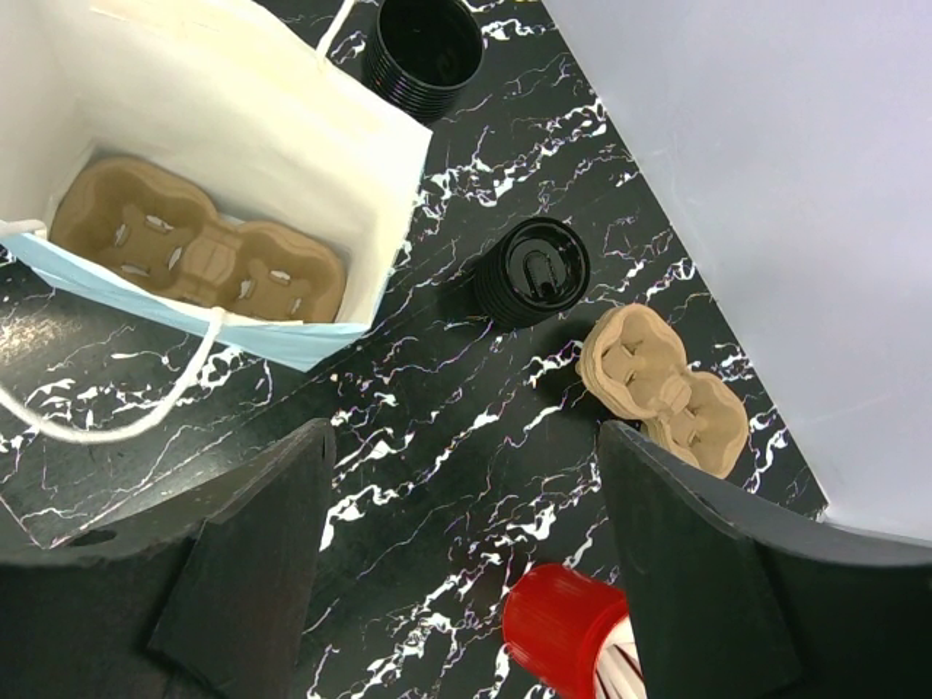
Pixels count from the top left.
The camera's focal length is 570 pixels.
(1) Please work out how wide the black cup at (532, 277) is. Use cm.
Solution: Around 11.4 centimeters, I'd say.
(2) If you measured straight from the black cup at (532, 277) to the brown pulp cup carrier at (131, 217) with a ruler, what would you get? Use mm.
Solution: Around 350 millimeters, point to point.
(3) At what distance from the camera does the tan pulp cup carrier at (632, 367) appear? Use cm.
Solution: About 62.4 centimeters from the camera.
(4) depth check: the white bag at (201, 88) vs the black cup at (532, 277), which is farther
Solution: I think the black cup.
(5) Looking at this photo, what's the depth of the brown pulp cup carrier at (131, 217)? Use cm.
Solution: About 47.4 centimeters.
